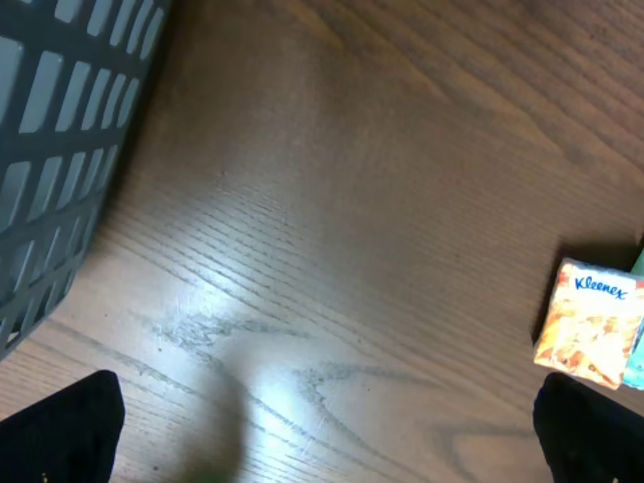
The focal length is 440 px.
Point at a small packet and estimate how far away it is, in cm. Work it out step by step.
Pixel: (601, 297)
Endpoints: (549, 307), (635, 335)
Size in pixels = √((635 - 549)² + (335 - 307)²) = 90 px
Actual size ≈ 5.8 cm
Depth = focal length · actual size / size in pixels = 440 · 5.8 / 90 = 28.4 cm
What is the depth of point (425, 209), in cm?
29.4
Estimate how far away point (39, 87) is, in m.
0.134
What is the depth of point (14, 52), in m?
0.115
